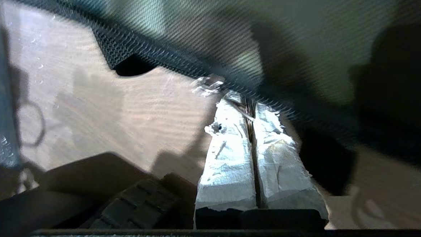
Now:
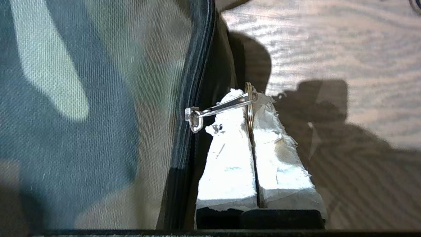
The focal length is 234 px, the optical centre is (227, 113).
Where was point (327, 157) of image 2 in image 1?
out of view
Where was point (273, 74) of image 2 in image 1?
out of view
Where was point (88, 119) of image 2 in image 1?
out of view
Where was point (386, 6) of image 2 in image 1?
out of view
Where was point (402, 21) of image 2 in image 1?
out of view
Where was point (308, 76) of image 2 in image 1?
out of view
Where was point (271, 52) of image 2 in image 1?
out of view
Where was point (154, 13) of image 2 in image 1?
out of view
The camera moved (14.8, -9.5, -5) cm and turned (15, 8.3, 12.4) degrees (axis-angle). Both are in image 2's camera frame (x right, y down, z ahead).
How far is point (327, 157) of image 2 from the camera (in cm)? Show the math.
In image 1: out of view, so can't triangulate
Depth by eye ≈ 26.4 cm
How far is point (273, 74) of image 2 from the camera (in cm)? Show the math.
In image 1: out of view, so can't triangulate
Depth by eye ≈ 27.2 cm
